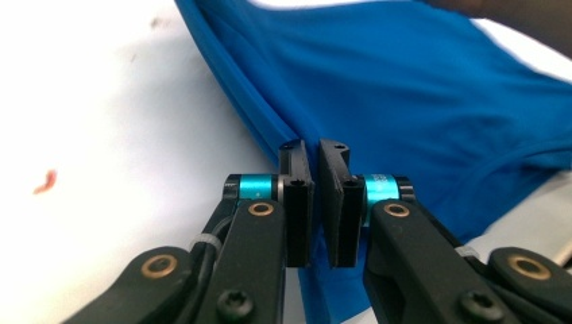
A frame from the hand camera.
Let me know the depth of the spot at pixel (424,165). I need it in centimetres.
Approx. 18.0 centimetres
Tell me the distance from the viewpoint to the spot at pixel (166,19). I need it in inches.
Approx. 8.6 inches
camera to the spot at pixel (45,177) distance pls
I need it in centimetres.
Approx. 12.9 centimetres
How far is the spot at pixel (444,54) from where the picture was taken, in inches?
Approx. 10.0 inches
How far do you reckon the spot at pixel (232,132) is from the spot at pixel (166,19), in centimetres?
Approx. 11.9 centimetres
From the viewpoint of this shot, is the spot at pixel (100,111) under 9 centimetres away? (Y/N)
N
